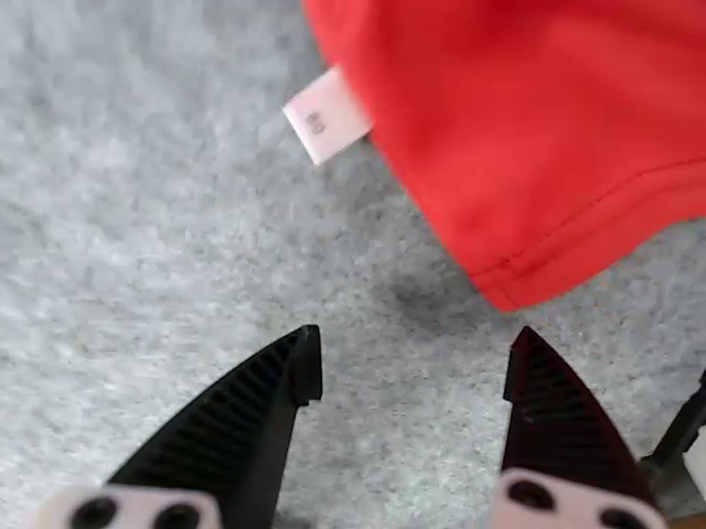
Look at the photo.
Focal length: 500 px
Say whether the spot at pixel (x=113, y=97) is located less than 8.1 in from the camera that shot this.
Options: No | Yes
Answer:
Yes
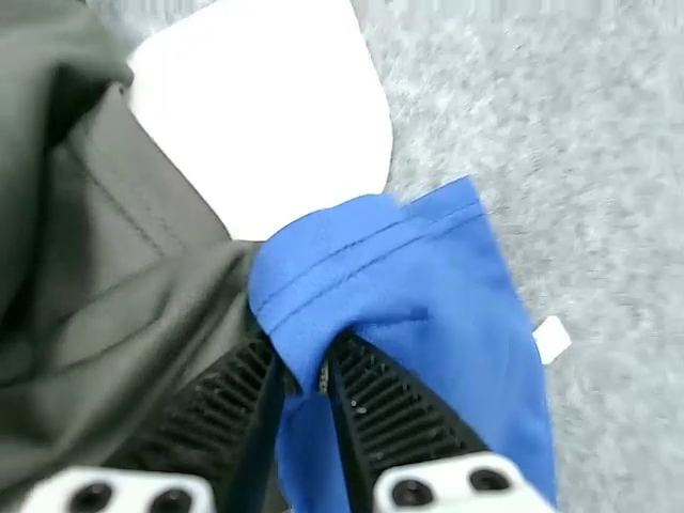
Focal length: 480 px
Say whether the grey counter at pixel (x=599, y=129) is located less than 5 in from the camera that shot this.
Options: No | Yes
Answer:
No
